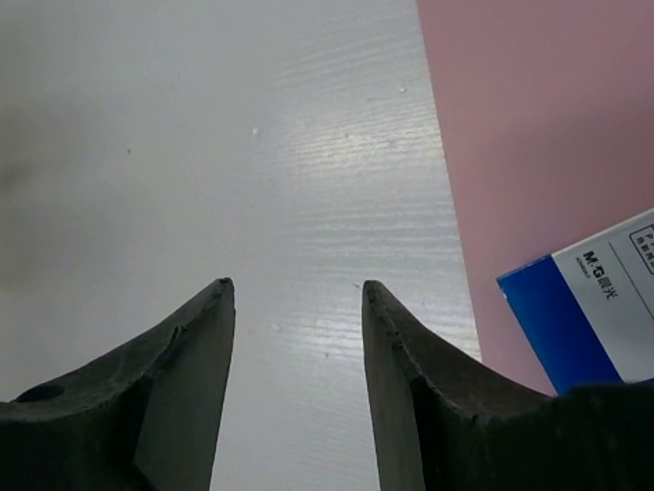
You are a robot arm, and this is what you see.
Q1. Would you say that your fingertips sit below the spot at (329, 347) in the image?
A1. Nope.

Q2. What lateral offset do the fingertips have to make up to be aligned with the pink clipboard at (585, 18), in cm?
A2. I'd say 10.8cm right.

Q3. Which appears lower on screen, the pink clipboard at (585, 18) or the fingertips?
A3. In the image, the fingertips appear lower than the pink clipboard at (585, 18).

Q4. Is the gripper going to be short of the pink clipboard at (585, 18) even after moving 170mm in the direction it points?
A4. nope

